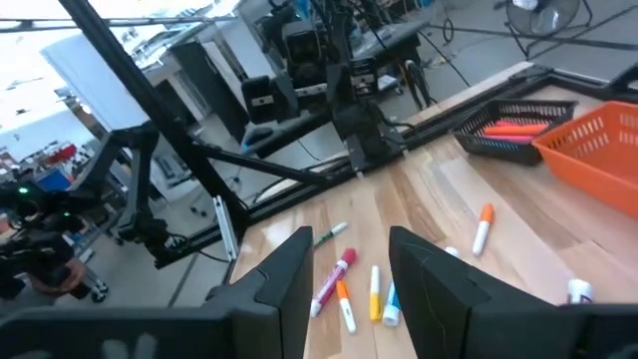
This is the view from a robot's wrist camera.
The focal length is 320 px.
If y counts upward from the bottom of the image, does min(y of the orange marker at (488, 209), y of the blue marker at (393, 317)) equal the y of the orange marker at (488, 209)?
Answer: No.
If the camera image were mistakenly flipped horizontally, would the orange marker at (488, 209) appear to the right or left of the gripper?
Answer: Left.
